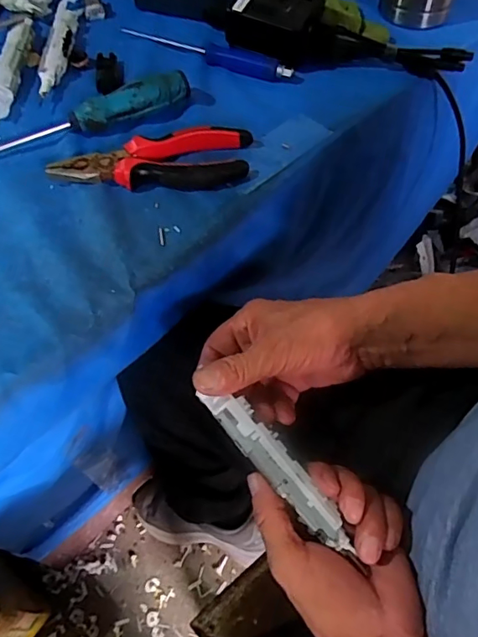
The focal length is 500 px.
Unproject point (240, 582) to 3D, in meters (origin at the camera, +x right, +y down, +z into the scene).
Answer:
(0.001, 0.235, 0.452)

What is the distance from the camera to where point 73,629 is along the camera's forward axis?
796 mm

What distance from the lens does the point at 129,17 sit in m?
0.553

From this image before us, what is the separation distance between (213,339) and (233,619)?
0.821ft

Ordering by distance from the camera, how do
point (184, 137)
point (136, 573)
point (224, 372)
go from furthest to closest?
point (136, 573) → point (184, 137) → point (224, 372)

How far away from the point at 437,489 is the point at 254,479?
12.0cm

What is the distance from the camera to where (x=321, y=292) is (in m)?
0.694

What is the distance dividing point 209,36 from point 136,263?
0.297m

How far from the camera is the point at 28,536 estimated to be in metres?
0.659

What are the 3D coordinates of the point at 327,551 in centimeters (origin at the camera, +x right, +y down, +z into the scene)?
(5.4, 14.2, 30.7)

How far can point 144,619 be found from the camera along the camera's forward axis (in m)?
0.803

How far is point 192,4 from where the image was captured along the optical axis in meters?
0.526

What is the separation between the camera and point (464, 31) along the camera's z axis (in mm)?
545

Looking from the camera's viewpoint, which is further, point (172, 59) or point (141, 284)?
point (172, 59)

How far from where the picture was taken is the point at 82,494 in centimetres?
68.2

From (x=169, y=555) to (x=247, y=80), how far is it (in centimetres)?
74.1

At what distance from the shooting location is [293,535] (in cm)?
30.6

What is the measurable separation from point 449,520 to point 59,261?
1.010 ft

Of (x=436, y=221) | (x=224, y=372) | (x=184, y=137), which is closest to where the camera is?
(x=224, y=372)

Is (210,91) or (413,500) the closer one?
(413,500)

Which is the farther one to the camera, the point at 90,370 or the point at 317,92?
the point at 317,92

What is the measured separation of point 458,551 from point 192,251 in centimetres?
26.1

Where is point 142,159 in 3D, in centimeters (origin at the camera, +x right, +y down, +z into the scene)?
(-7.8, -12.9, 40.4)
